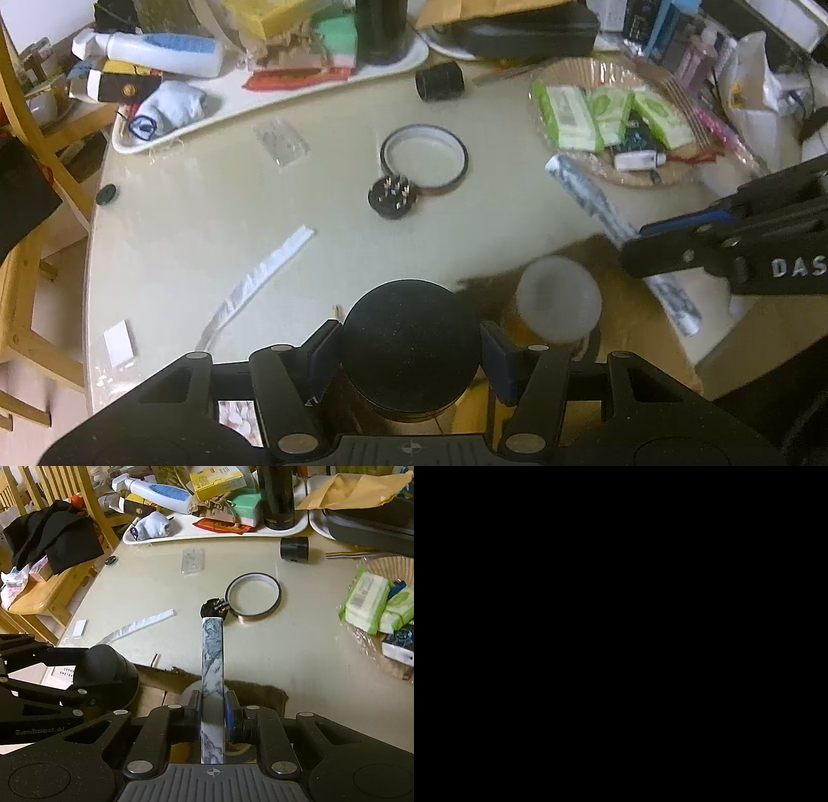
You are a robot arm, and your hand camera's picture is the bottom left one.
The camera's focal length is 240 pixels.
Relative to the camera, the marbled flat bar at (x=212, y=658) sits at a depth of 15.7 cm.
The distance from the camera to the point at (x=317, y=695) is 27.0 cm.
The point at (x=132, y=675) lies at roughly 21.8 cm from the camera.
